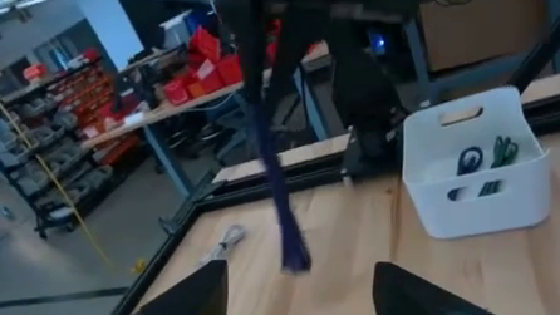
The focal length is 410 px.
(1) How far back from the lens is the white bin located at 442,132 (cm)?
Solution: 56.2 cm
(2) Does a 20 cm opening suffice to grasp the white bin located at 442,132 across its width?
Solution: Yes
